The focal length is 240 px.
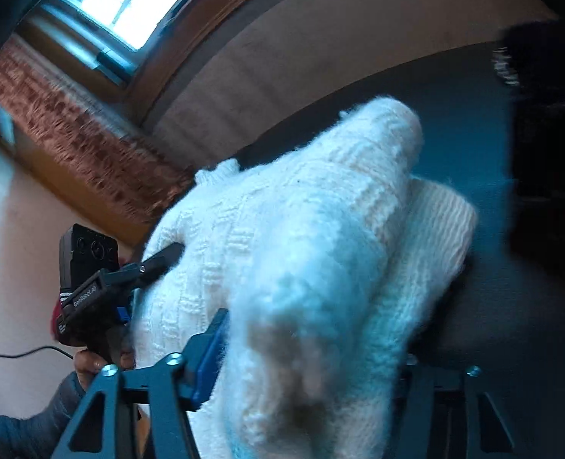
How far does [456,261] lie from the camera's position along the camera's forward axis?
8.7 cm

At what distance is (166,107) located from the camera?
0.694m

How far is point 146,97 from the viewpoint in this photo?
66.0 cm

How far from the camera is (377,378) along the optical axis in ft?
0.214

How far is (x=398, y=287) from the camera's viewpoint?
0.083 m

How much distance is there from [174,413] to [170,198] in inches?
38.85

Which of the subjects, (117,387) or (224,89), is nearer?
(117,387)

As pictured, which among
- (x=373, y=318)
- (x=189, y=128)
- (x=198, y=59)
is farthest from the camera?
(x=189, y=128)

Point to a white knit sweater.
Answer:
[298,250]

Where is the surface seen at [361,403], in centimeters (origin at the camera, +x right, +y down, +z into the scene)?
(2.8, 6.1, 6.1)

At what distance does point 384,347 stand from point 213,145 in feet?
2.933

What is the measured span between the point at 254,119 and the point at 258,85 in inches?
5.04

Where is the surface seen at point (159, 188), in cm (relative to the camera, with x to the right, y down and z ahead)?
(-51.1, -17.7, 86.6)

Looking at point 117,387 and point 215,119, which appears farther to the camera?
point 215,119

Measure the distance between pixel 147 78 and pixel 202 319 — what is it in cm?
87.6

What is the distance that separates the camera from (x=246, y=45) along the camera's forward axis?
50.9cm

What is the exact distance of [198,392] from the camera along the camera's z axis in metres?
0.059

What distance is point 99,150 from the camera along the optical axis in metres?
0.690
